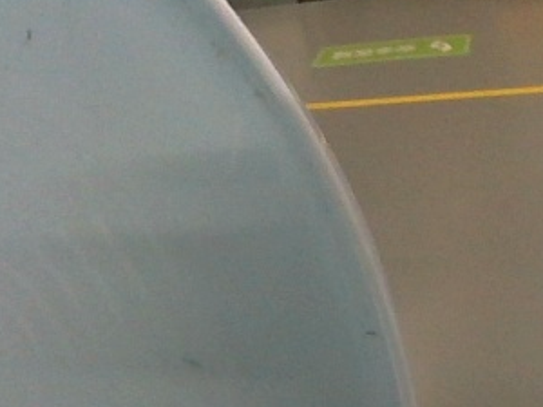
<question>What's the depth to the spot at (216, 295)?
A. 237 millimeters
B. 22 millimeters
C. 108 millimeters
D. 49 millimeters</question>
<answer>C</answer>
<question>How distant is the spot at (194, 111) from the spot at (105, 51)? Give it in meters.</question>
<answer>0.017 meters</answer>
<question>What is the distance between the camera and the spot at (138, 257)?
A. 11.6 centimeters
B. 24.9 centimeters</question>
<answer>A</answer>
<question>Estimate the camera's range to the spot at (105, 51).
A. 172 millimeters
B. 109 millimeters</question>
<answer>B</answer>
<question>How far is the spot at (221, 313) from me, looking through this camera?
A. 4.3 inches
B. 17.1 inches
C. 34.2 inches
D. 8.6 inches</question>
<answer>A</answer>
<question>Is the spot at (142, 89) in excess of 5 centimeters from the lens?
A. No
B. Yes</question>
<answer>B</answer>
